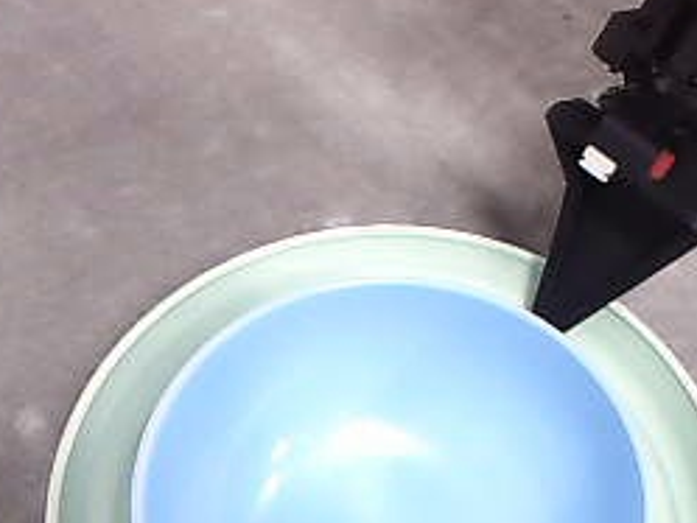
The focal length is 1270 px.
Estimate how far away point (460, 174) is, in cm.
47.6
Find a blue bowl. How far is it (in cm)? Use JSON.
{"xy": [387, 510], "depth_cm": 38.7}
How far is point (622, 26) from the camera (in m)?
0.382
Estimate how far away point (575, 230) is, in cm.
38.9
